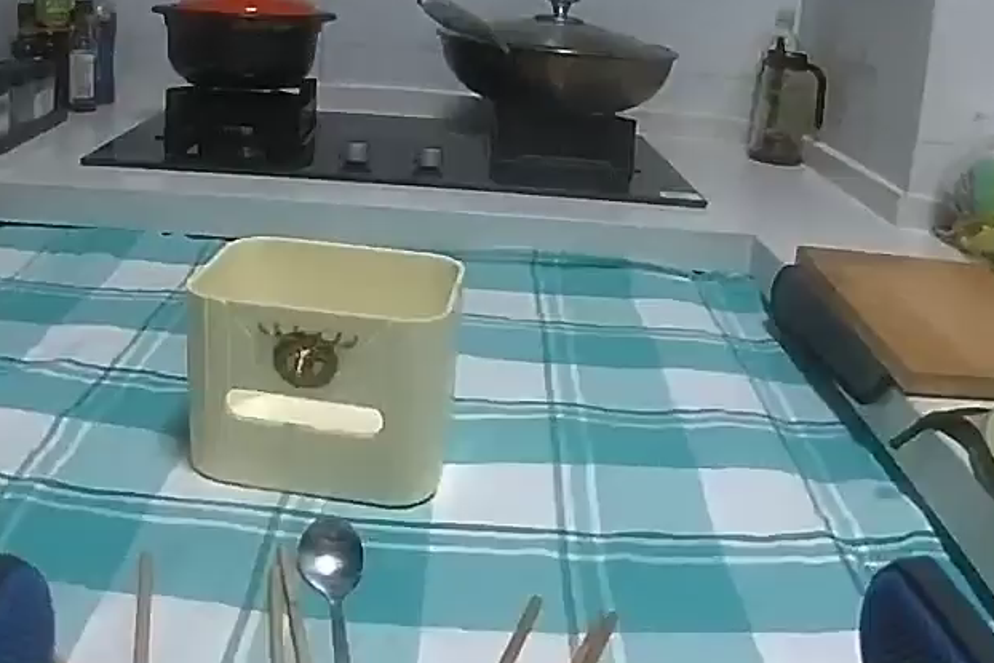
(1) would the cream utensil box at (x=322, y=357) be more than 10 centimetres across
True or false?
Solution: true
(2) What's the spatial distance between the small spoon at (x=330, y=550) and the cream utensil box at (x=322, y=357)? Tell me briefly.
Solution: ~11.3 centimetres
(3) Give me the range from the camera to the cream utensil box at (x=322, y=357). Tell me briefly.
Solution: Around 56.0 centimetres.
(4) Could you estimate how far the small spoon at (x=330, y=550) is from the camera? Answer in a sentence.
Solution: I'd say 50.8 centimetres.
